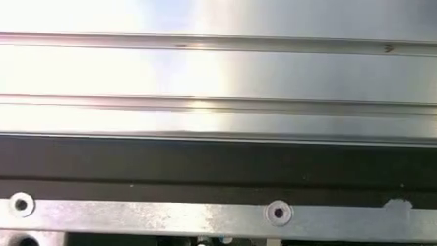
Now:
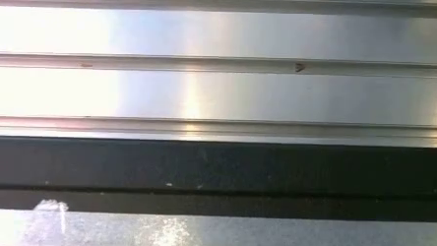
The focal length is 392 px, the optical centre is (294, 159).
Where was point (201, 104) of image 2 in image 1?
[297, 85]
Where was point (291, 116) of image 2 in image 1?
[383, 97]
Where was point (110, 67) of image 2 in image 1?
[207, 47]
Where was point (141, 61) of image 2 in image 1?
[236, 42]
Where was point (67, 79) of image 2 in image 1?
[165, 59]
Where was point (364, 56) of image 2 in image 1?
out of view
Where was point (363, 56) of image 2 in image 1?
out of view
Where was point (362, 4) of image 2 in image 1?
out of view
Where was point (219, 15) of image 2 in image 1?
out of view
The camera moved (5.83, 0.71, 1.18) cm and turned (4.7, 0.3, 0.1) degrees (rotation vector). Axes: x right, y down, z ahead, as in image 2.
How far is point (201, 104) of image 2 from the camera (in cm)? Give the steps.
In image 1: (297, 85)
Lens distortion: small
With the camera's turn undone = (297, 85) rotated by (-4.7, -0.3, -0.1) degrees = (295, 118)
Disparity in x = 295 − 201 = 94 px
Pixels from centre = 295 − 294 = 1 px
Depth = (focal length × move right − pixels from centre × move ahead) ÷ disparity = (392 × 5.83 − 1 × 1.18) ÷ 94 = (2285.36 − 1.18) ÷ 94 = 2284.18 ÷ 94 = 24.3 cm
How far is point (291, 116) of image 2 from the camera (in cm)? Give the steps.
In image 1: (383, 97)
Lens distortion: small
With the camera's turn undone = (383, 97) rotated by (-4.7, -0.3, -0.1) degrees = (380, 130)
Disparity in x = 380 − 291 = 89 px
Pixels from centre = 380 − 294 = 86 px
Depth = (focal length × move right − pixels from centre × move ahead) ÷ disparity = (392 × 5.83 − 86 × 1.18) ÷ 89 = (2285.36 − 101.48) ÷ 89 = 2183.88 ÷ 89 = 24.5 cm
